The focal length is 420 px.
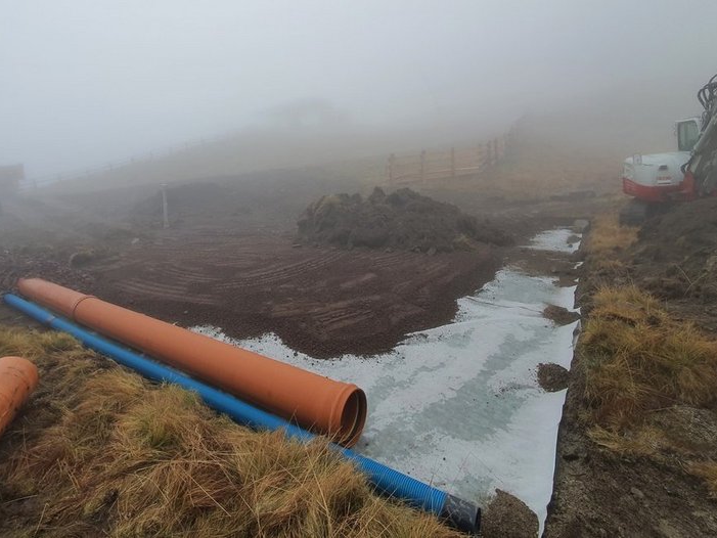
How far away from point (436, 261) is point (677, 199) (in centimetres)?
689

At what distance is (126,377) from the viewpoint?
4513mm

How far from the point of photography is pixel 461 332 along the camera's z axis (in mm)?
6543

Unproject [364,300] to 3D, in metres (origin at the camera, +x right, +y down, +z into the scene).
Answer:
(0.07, 0.56, 7.60)

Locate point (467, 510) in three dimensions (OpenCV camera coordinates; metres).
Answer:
(0.72, 1.63, 2.94)

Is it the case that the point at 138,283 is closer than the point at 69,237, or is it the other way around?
the point at 138,283

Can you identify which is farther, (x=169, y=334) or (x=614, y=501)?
(x=169, y=334)

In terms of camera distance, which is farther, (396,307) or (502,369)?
(396,307)

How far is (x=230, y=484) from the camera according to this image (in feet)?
9.17

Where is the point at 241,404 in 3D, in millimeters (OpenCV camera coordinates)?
(-1217, 1401, 4226)

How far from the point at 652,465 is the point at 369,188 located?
2041 centimetres

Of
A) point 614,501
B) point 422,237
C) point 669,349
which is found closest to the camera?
point 614,501

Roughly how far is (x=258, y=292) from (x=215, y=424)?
4666 mm

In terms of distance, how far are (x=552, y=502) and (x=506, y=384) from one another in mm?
1895

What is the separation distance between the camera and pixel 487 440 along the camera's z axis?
432 cm

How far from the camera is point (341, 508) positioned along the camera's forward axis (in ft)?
8.93

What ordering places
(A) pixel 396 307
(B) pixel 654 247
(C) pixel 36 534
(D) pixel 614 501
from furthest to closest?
1. (B) pixel 654 247
2. (A) pixel 396 307
3. (D) pixel 614 501
4. (C) pixel 36 534

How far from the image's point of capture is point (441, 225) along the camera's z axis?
37.7ft

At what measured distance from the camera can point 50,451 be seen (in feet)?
10.8

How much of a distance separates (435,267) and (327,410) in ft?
19.8

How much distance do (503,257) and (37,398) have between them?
31.4ft

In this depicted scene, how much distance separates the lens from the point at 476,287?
8.48m

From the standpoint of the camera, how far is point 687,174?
11.5 metres
